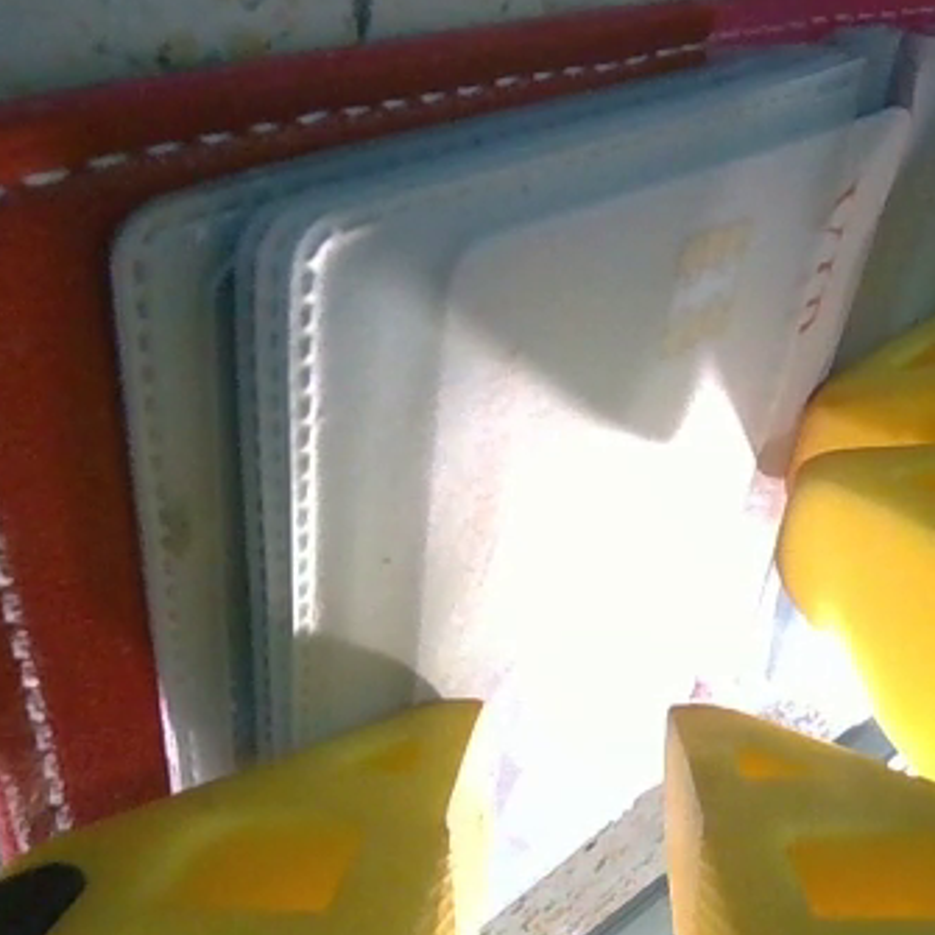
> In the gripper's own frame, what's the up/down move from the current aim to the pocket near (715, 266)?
4 cm up
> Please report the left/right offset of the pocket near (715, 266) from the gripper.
1 cm right
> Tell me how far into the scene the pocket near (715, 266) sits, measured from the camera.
About 9 cm
